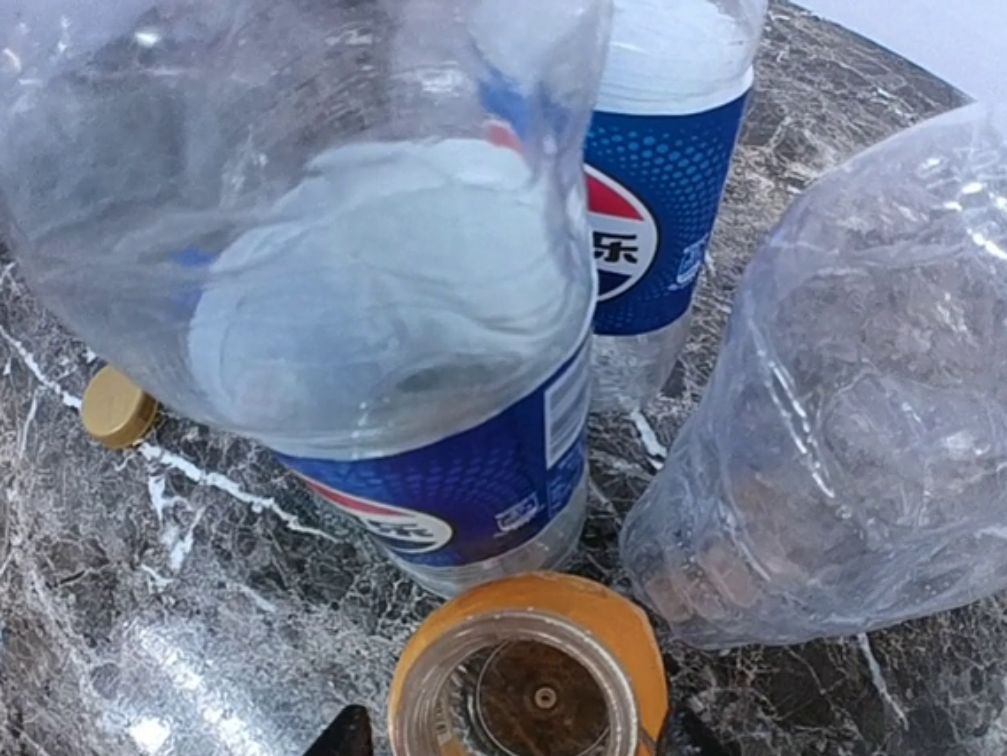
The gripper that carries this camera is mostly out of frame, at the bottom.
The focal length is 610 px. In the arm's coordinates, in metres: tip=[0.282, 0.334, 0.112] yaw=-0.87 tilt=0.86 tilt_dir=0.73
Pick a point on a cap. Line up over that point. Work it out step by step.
Cap: at (117, 411)
Spot straight below the gripper: (528, 708)
Gap right in the picture ≈ -0.177 m
Gap up in the picture ≈ 0.108 m
Picture right, in the arm's axes = (cos(yaw), sin(yaw)) = (cos(-0.87), sin(-0.87)) = (0.645, -0.764)
Picture up, in the arm's axes = (-sin(yaw), cos(yaw)) = (0.764, 0.645)
Move = gap right × picture right + gap up × picture up = -0.177 × (0.645, -0.764) + 0.108 × (0.764, 0.645) = (-0.032, 0.205) m
Target = tip + move = (0.282, 0.334) + (-0.032, 0.205) = (0.250, 0.539) m
Length of the move = √((-0.032)² + 0.205²) = 0.207 m
Lined up before moving (within 0.02 m)? 0.207 ≥ 0.02, so no
